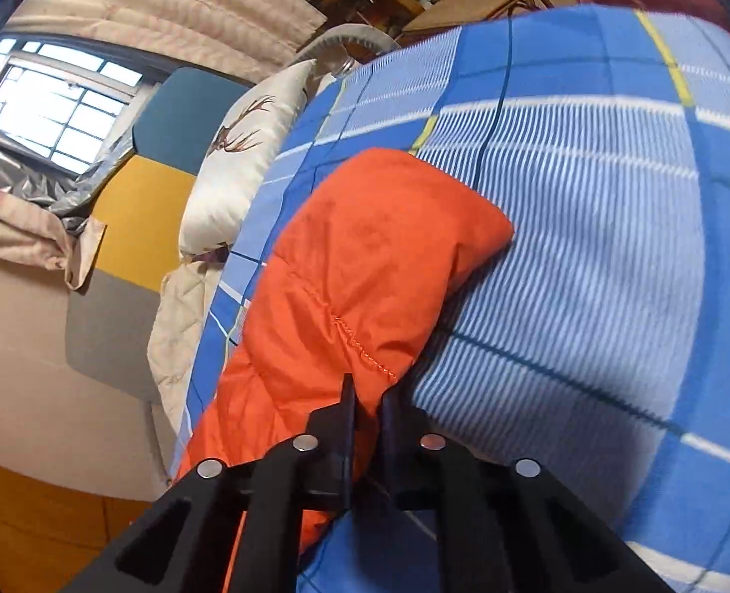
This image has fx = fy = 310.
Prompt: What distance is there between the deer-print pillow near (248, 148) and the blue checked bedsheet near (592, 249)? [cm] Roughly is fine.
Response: 64cm

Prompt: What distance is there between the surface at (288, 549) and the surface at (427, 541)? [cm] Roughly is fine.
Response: 9cm

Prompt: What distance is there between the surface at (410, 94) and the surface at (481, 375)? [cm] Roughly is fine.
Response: 22cm

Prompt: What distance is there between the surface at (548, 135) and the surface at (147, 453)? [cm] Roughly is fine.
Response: 97cm

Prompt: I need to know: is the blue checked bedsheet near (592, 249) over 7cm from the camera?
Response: Yes

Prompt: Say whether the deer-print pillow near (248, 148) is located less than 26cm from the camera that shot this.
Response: No

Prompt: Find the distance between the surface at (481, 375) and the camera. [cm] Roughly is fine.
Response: 11cm

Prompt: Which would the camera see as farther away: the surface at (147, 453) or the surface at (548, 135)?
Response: The surface at (147, 453)

